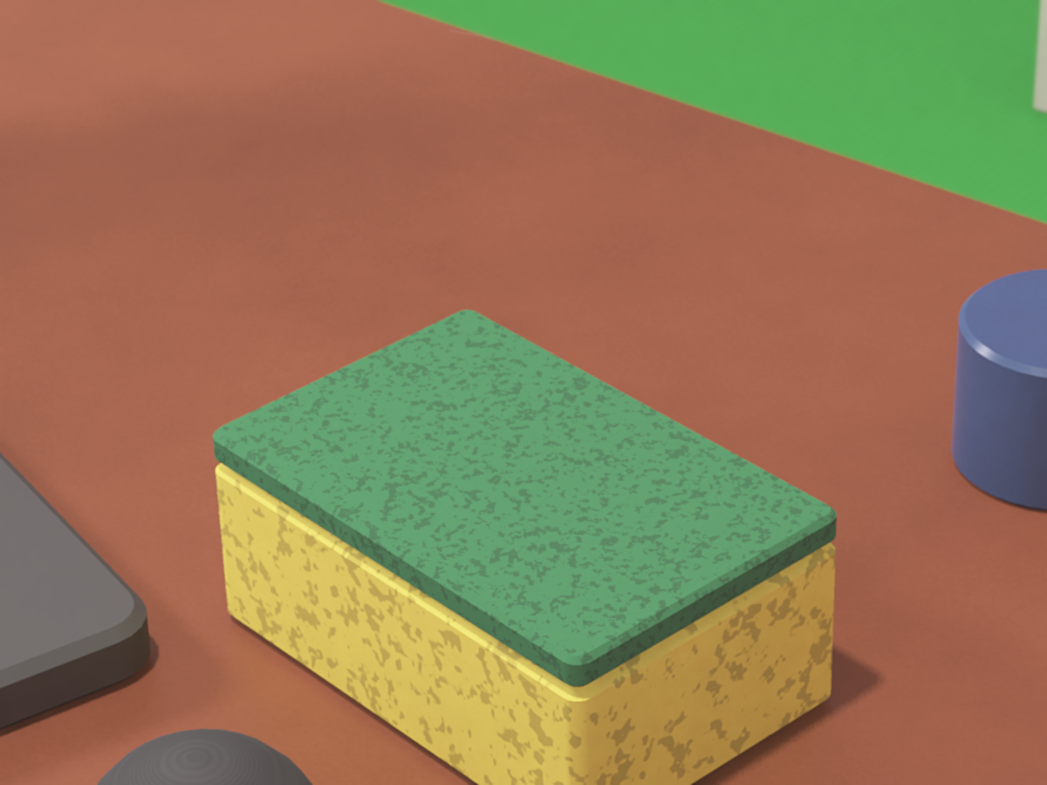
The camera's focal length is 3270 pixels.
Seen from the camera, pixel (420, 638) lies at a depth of 53.1 cm.
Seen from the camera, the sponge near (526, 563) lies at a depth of 52.3 cm.
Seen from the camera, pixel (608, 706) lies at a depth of 51.0 cm.
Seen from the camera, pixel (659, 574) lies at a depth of 51.9 cm.
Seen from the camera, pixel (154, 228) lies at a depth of 69.9 cm.
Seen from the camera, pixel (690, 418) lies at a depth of 63.1 cm.
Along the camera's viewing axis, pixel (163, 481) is 61.7 cm out.
